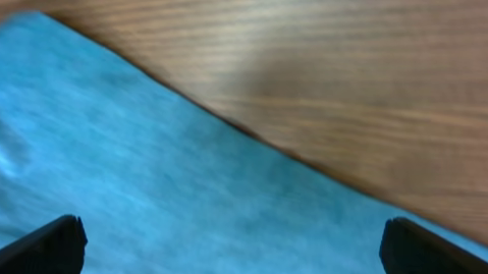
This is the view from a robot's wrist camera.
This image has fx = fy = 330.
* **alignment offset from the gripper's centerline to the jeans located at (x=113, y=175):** left by 0.114 m, down by 0.114 m
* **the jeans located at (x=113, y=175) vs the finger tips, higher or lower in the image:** higher
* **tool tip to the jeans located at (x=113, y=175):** 0.247 m
